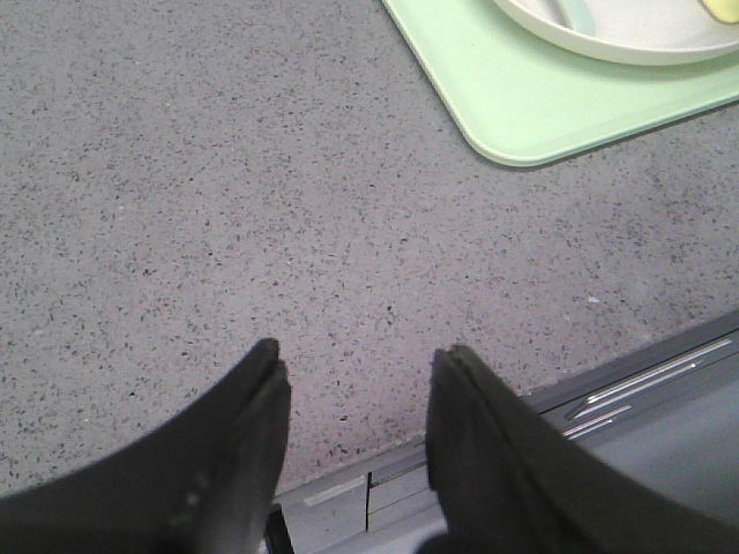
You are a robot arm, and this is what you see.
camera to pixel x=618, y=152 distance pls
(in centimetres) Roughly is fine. Approx. 34 centimetres
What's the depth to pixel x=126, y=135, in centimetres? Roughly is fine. Approx. 34 centimetres
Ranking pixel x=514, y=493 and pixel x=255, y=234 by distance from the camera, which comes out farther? Pixel x=255, y=234
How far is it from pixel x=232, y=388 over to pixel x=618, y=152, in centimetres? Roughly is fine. Approx. 31 centimetres
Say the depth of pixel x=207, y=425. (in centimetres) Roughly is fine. Approx. 8 centimetres
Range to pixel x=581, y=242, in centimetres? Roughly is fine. Approx. 31 centimetres
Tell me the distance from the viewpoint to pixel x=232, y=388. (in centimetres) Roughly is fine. Approx. 9 centimetres
